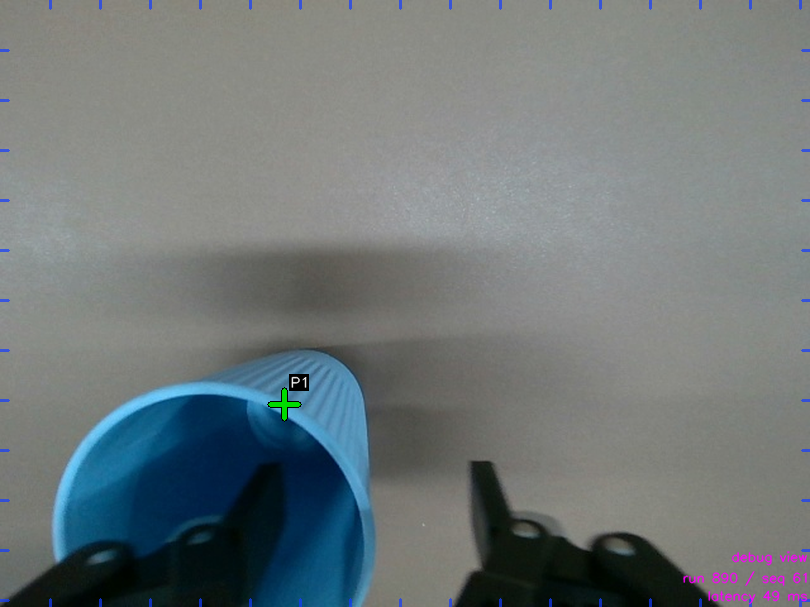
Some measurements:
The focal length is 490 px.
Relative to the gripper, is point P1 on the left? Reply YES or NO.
YES

